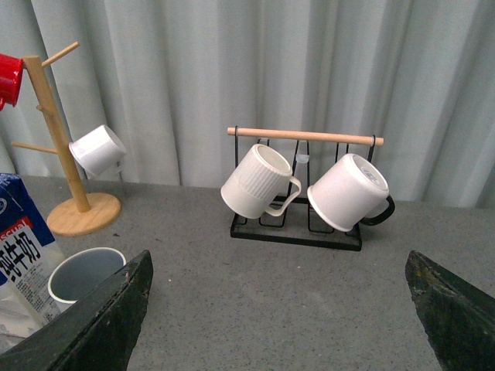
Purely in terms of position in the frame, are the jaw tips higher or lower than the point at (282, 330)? higher
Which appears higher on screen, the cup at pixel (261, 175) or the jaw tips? the cup at pixel (261, 175)
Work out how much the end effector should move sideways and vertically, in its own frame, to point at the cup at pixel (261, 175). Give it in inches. right: 0.4 in, then down: 5.6 in
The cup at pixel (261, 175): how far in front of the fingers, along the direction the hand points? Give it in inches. 13.0 in
